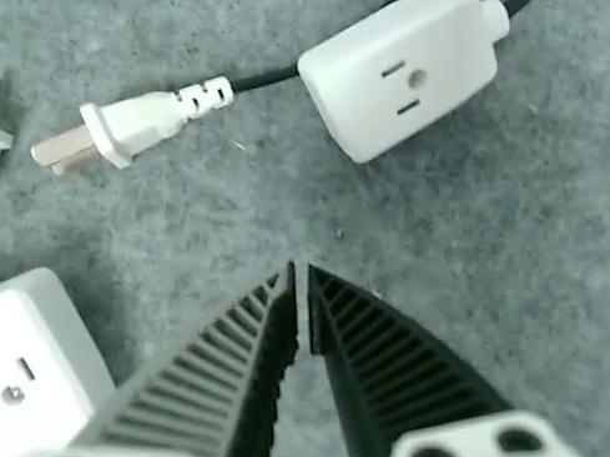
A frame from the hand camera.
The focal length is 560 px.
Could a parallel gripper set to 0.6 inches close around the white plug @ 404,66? No.
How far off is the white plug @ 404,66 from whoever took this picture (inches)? Approx. 5.7 inches.
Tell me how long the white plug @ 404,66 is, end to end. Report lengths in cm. Approx. 5.8 centimeters.
